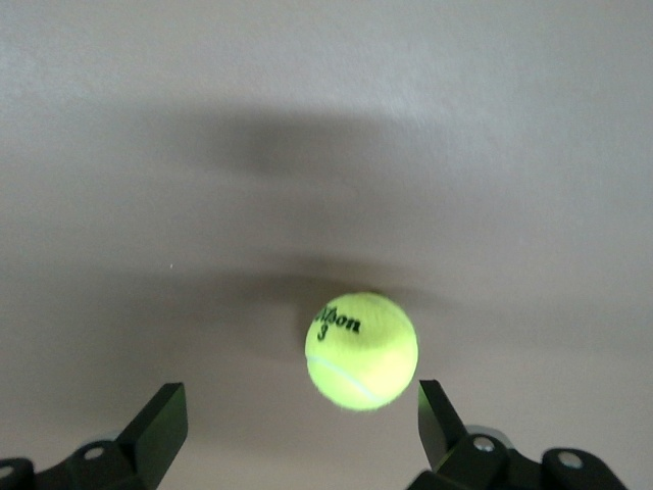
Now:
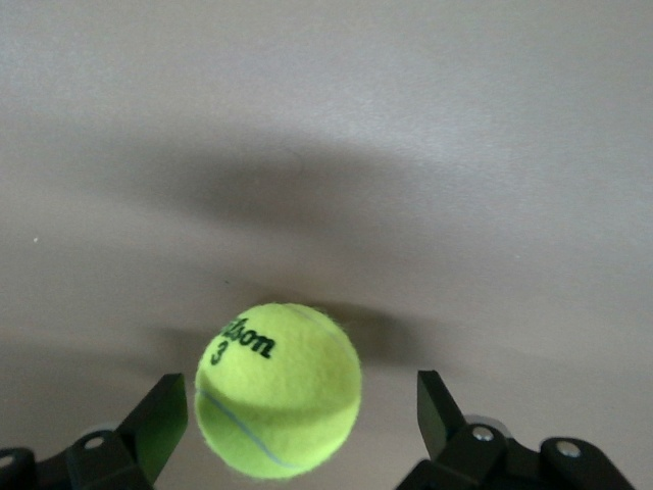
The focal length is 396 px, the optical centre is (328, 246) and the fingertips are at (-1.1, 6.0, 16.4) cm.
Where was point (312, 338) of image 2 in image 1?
[384, 317]
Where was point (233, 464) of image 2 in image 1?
[341, 403]
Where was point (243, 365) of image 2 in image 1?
[341, 340]
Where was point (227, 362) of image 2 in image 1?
[329, 338]
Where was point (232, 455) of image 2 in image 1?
[339, 397]
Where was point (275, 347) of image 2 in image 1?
[361, 326]
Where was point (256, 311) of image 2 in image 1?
[342, 301]
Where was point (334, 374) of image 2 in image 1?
[401, 339]
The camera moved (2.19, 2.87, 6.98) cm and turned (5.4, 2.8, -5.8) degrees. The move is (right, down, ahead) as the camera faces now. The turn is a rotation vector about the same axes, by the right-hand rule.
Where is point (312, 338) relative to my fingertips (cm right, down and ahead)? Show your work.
In image 1: (384, 317)
Lens distortion: small
Corrected for the turn = (384, 317) rotated by (-5.4, -2.8, 5.8) degrees = (356, 360)
Parallax in x = 356 − 312 = 44 px
Pixels from centre = 356 − 328 = 28 px
Depth = (focal length × move right − pixels from centre × move ahead) ÷ parallax = (396 × 2.19 − 28 × 6.98) ÷ 44 = (867.24 − 195.44) ÷ 44 = 671.8 ÷ 44 = 15.3 cm
Right of the camera = (x − centre x) × depth ÷ focal length = (312 − 328) × 15.3 ÷ 396 = -0.6 cm
Down from the camera = (y − centre y) × depth ÷ focal length = (338 − 246) × 15.3 ÷ 396 = 3.6 cm
From the fingertips = (right, down, depth) − fingertips = (-0.6, 3.6, 15.3) − (-1.1, 6.0, 16.4) = (0.5, -2.4, -1.1) cm
Would closing now pinch that exact spot? no
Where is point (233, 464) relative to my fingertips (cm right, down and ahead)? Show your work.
In image 1: (341, 403)
Lens distortion: small
Corrected for the turn = (341, 403) rotated by (-5.4, -2.8, 5.8) degrees = (303, 448)
Parallax in x = 303 − 233 = 70 px
Pixels from centre = 303 − 328 = -25 px
Depth = (focal length × move right − pixels from centre × move ahead) ÷ parallax = (396 × 2.19 − (-25) × 6.98) ÷ 70 = (867.24 − (-174.5)) ÷ 70 = 1041.74 ÷ 70 = 14.9 cm
Right of the camera = (x − centre x) × depth ÷ focal length = (233 − 328) × 14.9 ÷ 396 = -3.6 cm
Down from the camera = (y − centre y) × depth ÷ focal length = (464 − 246) × 14.9 ÷ 396 = 8.2 cm
From the fingertips = (right, down, depth) − fingertips = (-3.6, 8.2, 14.9) − (-1.1, 6.0, 16.4) = (-2.5, 2.2, -1.5) cm
Would closing now pinch that exact spot? no
